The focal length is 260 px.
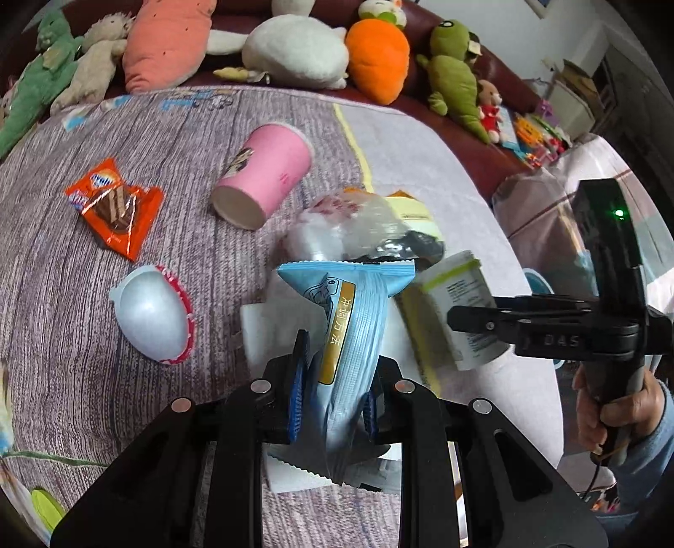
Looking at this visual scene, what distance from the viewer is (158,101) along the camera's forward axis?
279mm

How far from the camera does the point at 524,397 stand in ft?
0.71

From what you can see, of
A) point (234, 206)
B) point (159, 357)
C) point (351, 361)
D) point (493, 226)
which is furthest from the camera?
point (493, 226)

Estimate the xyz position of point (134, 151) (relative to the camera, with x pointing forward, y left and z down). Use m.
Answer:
(0.226, 0.244, -0.152)

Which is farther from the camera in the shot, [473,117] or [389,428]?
[473,117]

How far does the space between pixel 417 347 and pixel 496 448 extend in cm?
16.9

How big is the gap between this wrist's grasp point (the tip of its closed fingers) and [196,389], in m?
0.10

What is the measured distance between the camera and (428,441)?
0.169 feet

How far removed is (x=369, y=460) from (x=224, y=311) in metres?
0.14

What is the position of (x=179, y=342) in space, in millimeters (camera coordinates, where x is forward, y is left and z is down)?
(142, 97, 44)

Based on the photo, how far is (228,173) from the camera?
0.592 feet

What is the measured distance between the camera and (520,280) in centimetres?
31.8

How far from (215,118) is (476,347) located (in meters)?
0.41

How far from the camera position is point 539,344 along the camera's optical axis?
10.0 cm

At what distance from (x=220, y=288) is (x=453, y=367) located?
21.3 centimetres

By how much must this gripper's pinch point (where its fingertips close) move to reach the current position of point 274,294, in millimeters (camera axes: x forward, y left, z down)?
(17, 32, -23)

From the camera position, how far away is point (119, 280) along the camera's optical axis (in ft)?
0.52

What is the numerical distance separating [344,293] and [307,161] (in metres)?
0.17

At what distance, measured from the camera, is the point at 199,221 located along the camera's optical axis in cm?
20.9

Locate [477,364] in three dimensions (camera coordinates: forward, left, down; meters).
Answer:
(0.162, -0.110, 0.067)

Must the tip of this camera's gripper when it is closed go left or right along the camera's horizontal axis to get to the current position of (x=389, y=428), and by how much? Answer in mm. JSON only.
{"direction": "right", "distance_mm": 18}

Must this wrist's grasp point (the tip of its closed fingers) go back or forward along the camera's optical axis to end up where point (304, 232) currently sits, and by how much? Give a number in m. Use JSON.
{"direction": "forward", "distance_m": 0.035}

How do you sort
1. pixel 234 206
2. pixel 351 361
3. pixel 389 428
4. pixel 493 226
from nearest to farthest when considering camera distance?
pixel 389 428
pixel 351 361
pixel 234 206
pixel 493 226

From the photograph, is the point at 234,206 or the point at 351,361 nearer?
the point at 351,361

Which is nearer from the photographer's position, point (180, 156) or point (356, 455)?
point (356, 455)

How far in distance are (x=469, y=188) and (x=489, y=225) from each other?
0.289 ft

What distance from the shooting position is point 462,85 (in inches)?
25.73
